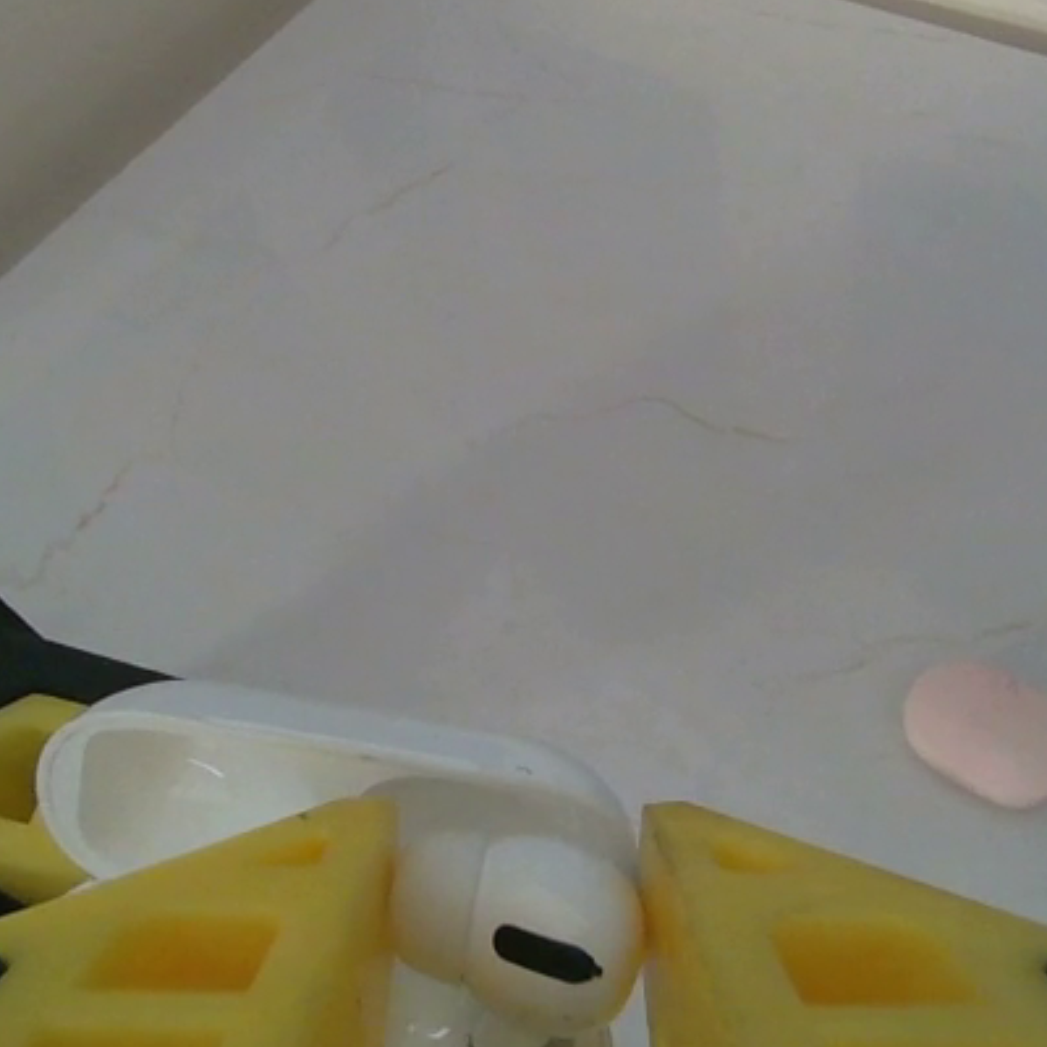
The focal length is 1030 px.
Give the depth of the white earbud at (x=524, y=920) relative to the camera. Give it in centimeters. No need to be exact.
8 centimeters
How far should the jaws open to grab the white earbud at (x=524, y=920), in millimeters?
17 millimeters
